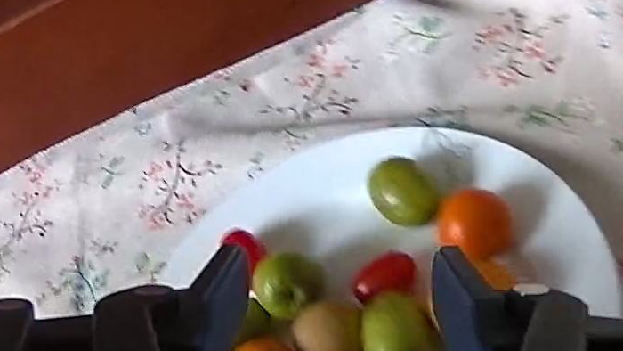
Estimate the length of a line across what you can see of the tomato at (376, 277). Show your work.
True size ≈ 2.7 cm
Endpoints: (351, 283), (416, 270)
Size in pixels = √((416 − 351)² + (283 − 270)²) = 66 px
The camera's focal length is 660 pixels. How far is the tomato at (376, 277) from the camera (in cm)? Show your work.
Distance from the camera = focal length × true size ÷ size in pixels = 660 × 2.7 ÷ 66 = 27.0 cm
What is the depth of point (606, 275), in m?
0.225
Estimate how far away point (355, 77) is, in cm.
37.6
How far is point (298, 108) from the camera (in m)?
0.376
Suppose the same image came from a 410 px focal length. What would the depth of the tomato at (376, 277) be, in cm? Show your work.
Distance from the camera = focal length × true size ÷ size in pixels = 410 × 2.7 ÷ 66 = 16.8 cm
